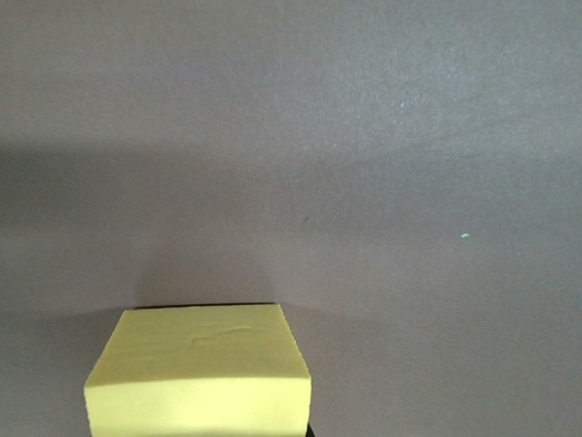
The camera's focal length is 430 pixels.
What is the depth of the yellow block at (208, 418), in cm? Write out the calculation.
True span ≈ 6.0 cm
Endpoints: (89, 418), (307, 418)
Span in the image = 307 - 89 = 218 px
Depth = focal length × true span / span in the image = 430 × 6.0 / 218 = 11.8 cm
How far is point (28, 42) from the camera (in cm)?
14.7
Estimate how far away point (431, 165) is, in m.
0.162
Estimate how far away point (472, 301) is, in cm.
17.8
